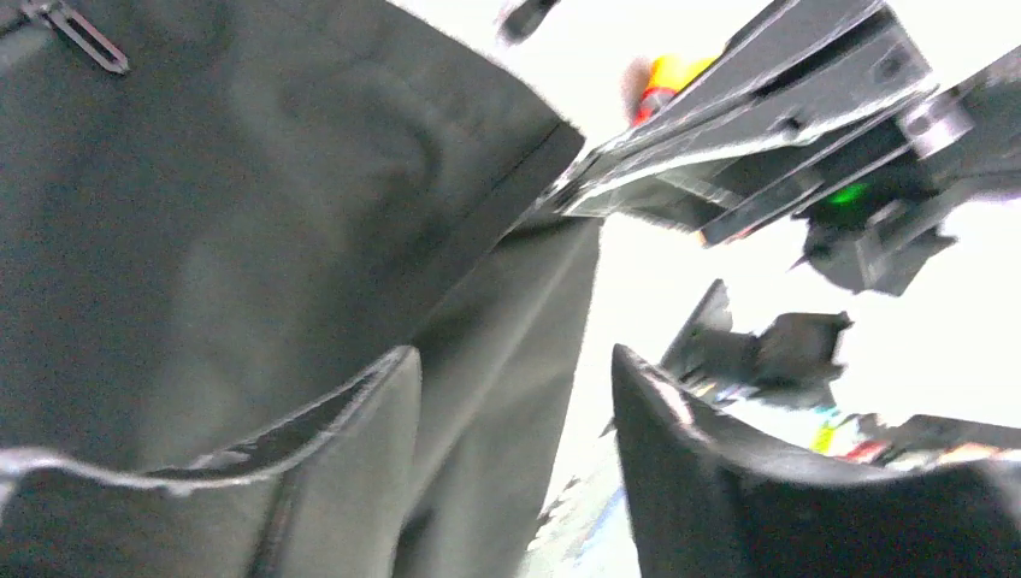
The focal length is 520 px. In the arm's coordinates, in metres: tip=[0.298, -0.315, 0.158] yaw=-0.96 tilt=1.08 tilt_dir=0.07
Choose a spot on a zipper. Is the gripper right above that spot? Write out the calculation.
Zipper: at (104, 53)
Where the gripper would land: (318, 326)
Offset right in the picture ~ -0.077 m
Offset up in the picture ~ 0.105 m
Picture right, in the arm's axes = (cos(yaw), sin(yaw)) = (cos(-0.96), sin(-0.96)) = (0.574, -0.819)
Picture up, in the arm's axes = (-sin(yaw), cos(yaw)) = (0.819, 0.574)
Move = offset right * picture right + offset up * picture up = -0.077 * (0.574, -0.819) + 0.105 * (0.819, 0.574) = (0.042, 0.123) m
Goal = tip + move = (0.298, -0.315) + (0.042, 0.123) = (0.340, -0.192) m
Distance to move = sqrt(0.042**2 + 0.123**2) = 0.130 m
Lined up (within 0.02 m)? 0.130 >= 0.02, so no
